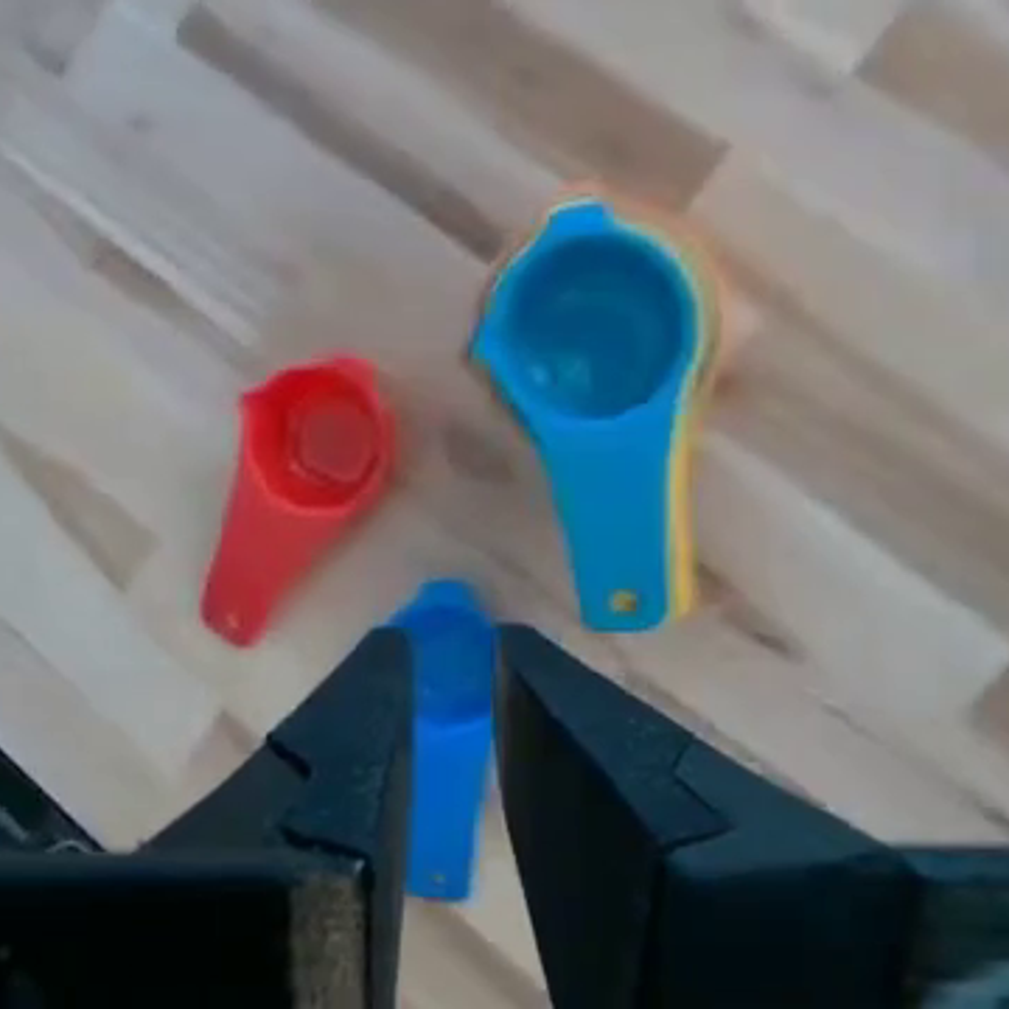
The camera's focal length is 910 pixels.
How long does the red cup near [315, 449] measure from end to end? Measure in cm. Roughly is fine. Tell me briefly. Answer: I'd guess 10 centimetres.
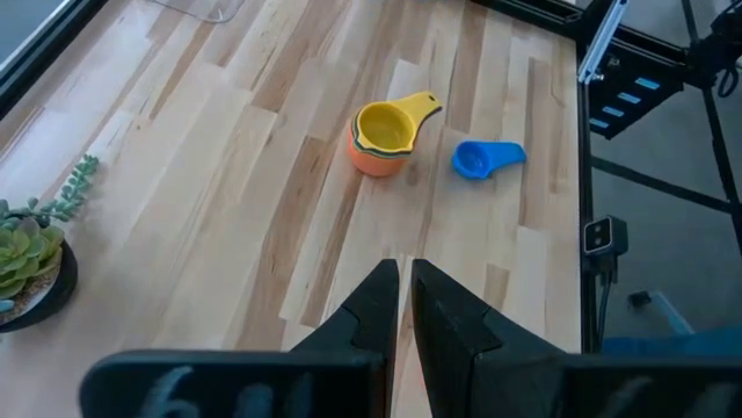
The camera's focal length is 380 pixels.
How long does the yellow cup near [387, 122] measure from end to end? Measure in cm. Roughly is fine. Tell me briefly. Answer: I'd guess 11 centimetres.
